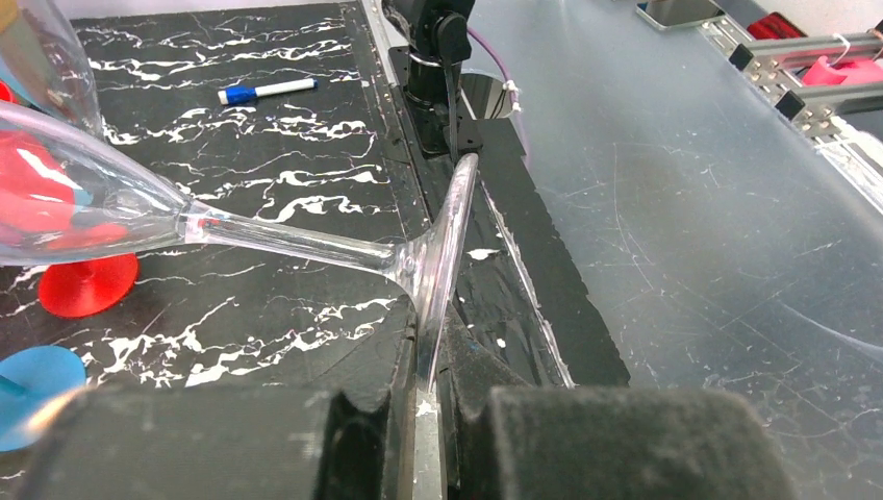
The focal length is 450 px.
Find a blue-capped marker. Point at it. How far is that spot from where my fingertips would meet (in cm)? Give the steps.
Where the fingertips would meet: pixel (426, 308), depth: about 14.9 cm
Blue-capped marker: pixel (237, 94), depth: about 50.7 cm
Ahead = object depth - fingertip depth = 50.7 - 14.9 = 35.8 cm
Right of the fingertips: about -21.9 cm
Down from the fingertips: about -19.9 cm
Straight-line distance = sqrt(ahead^2 + right^2 + down^2) = sqrt(35.8^2 + (-21.9)^2 + (-19.9)^2) = 46.4 cm
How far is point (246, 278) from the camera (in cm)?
39.0
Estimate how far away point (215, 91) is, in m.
0.52
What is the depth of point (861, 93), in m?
0.61
